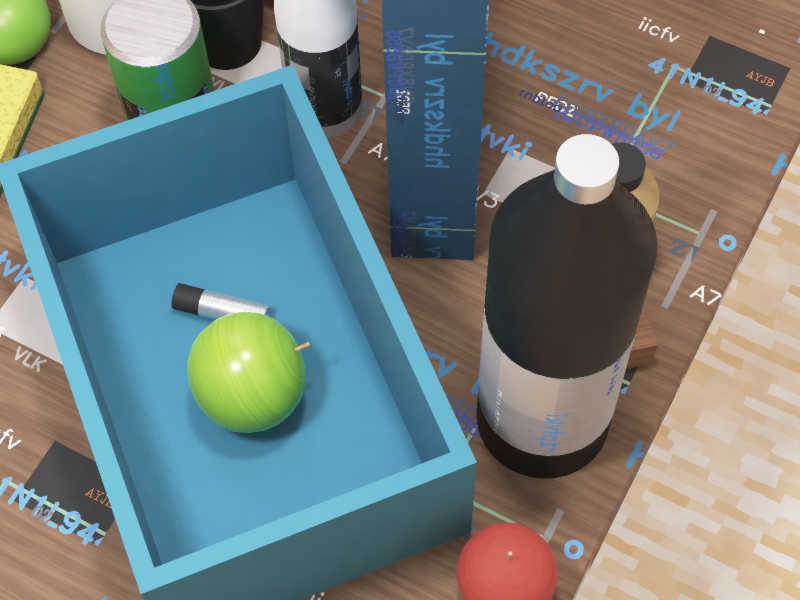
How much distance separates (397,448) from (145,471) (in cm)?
16.4

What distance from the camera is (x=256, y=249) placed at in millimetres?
1069

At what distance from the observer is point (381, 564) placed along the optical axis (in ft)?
3.147

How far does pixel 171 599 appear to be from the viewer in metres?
0.862

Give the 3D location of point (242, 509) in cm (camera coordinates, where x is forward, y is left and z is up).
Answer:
(98.1, 10.1, -13.4)

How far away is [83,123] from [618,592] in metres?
0.832

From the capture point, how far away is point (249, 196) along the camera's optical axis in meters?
1.089

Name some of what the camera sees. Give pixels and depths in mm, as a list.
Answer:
- bottle (561, 311): 784 mm

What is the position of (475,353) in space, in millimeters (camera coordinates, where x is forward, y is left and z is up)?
(1033, -51, -36)

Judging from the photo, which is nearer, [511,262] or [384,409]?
[511,262]

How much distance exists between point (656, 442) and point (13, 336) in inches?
35.07

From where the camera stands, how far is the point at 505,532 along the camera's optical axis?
3.018 feet

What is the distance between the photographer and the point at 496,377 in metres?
0.897

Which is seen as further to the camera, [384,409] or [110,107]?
[110,107]

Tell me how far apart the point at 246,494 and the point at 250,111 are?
0.249 meters

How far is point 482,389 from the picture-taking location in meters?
0.946

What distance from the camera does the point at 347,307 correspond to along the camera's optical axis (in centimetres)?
104.7

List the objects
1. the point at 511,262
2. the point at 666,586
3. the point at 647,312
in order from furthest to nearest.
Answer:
the point at 666,586
the point at 647,312
the point at 511,262
